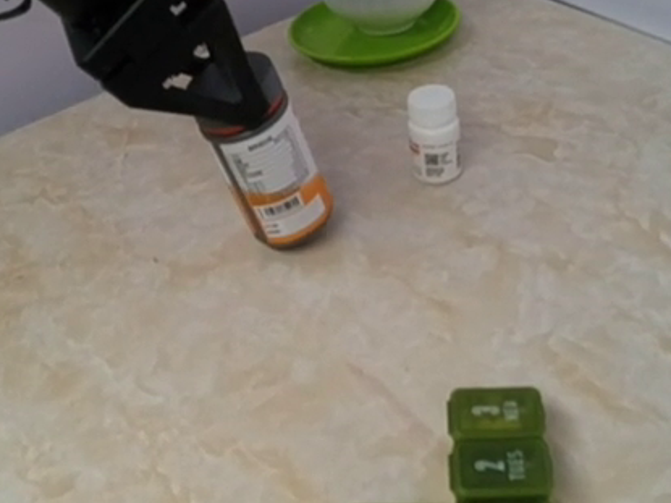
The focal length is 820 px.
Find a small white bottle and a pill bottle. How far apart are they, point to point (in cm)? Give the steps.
Small white bottle: pixel (432, 102), depth ~ 50.6 cm
Pill bottle: pixel (280, 191), depth ~ 46.1 cm
Difference in the image plane ~ 10.9 cm
Depth difference = 50.6 - 46.1 = 4.5 cm
Distance = sqrt(difference in the image plane**2 + depth difference**2) = sqrt(10.9**2 + 4.5**2) = 11.8 cm
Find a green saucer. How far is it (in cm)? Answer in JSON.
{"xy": [330, 41], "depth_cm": 72.6}
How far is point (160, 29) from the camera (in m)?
0.359
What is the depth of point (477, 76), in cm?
64.5
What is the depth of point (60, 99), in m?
0.770
